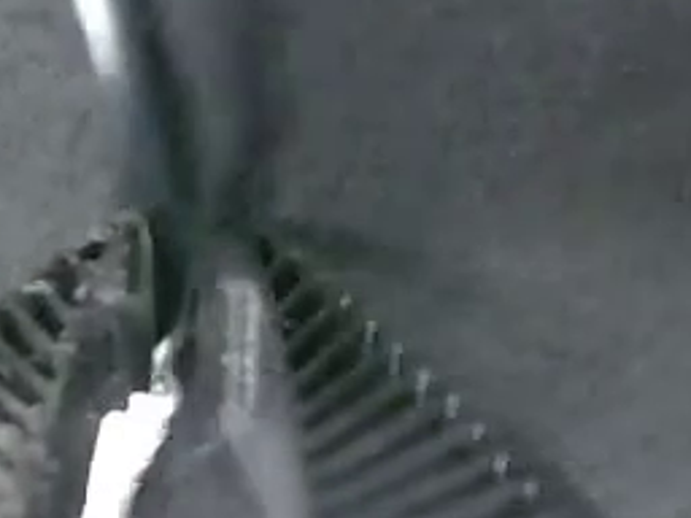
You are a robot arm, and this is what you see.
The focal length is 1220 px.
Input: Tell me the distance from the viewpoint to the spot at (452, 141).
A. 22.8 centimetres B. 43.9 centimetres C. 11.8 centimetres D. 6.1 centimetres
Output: C
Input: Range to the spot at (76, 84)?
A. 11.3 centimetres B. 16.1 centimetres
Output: A
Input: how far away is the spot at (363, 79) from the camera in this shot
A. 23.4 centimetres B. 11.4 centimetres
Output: B
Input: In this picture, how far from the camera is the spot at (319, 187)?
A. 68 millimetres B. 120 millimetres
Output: B
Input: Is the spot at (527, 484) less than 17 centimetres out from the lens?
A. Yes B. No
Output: A
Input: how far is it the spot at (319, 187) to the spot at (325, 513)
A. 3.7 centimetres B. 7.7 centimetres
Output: A
